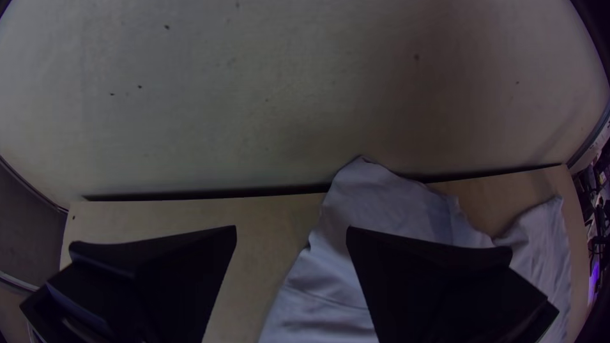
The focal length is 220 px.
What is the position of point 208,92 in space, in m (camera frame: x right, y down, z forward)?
(-0.066, -0.055, 0.136)

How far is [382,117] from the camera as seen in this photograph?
0.563 feet

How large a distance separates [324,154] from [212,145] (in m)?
0.10

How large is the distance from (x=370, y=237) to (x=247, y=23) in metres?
0.12

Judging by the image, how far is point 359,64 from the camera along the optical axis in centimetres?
13.1

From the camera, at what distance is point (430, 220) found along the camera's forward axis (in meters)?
0.22

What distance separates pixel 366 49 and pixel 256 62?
0.07m

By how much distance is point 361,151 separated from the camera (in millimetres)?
207

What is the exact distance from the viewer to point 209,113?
151 millimetres

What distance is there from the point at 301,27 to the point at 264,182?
16.7 centimetres

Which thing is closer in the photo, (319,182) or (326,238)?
(326,238)

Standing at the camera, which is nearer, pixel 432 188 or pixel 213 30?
pixel 213 30

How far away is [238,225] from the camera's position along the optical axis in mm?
212

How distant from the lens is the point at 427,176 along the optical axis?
0.26m

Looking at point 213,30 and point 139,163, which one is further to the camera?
point 139,163

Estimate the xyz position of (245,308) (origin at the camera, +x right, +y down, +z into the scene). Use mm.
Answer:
(-52, 125, 168)

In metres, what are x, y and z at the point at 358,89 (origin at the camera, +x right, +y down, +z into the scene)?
(0.038, -0.059, 0.147)

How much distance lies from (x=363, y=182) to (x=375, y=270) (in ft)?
0.54

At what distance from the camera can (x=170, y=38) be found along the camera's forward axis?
0.314 feet

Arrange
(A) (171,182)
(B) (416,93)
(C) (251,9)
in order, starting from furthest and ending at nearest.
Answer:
1. (A) (171,182)
2. (B) (416,93)
3. (C) (251,9)

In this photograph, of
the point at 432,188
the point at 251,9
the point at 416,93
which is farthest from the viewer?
the point at 432,188

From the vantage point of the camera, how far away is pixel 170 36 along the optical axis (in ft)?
0.31

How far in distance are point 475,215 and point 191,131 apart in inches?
13.62
